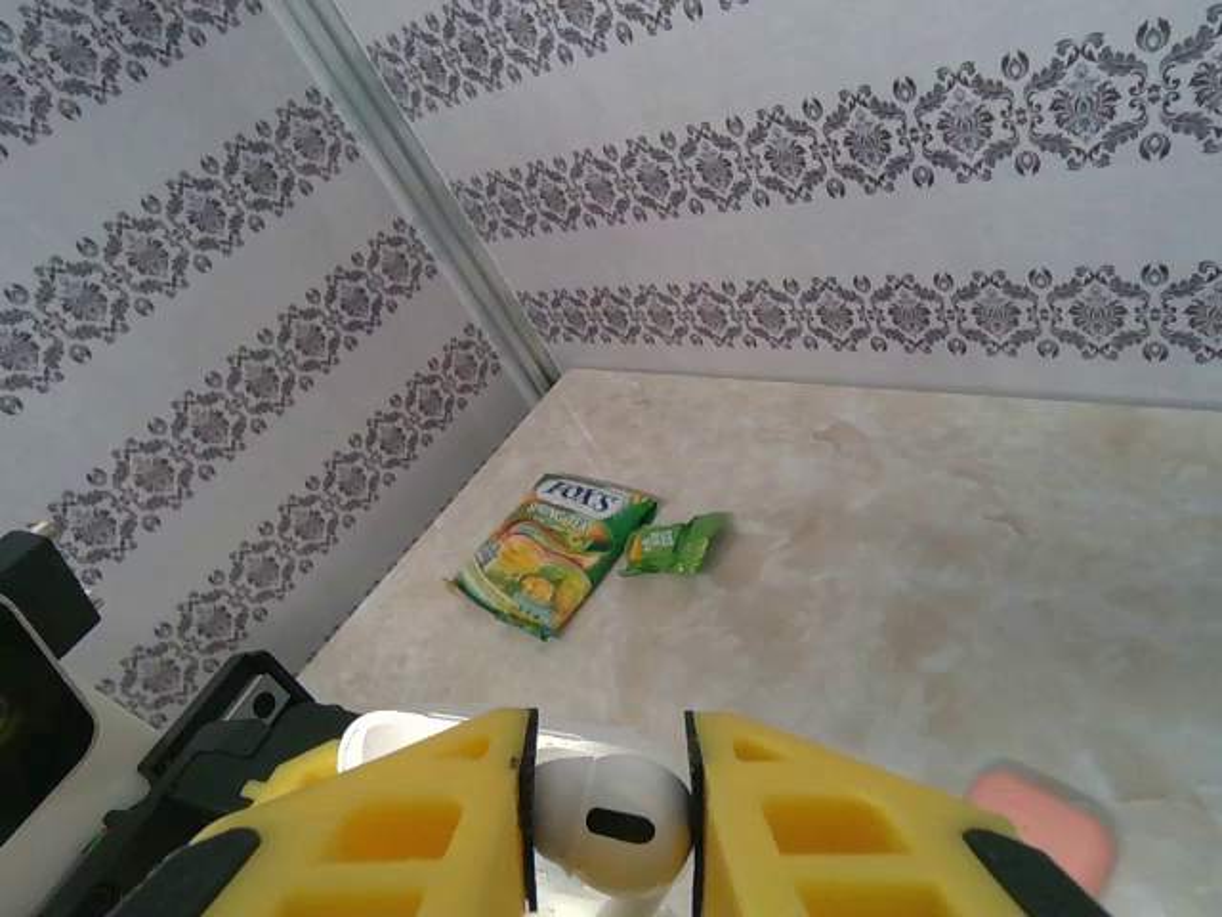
Tell me the width of the small green wrapper in the real world.
1.5 inches
Distance of the small green wrapper from the lens?
22.0 inches
